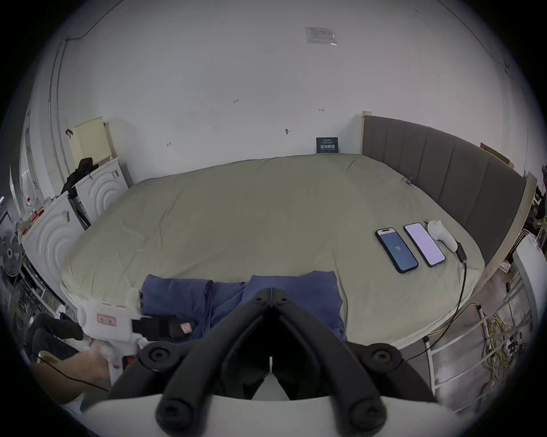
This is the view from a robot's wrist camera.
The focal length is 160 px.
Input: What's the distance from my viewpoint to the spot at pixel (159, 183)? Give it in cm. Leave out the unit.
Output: 102.8
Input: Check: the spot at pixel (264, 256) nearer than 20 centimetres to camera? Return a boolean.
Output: False
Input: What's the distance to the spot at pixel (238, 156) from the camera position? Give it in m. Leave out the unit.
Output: 1.198
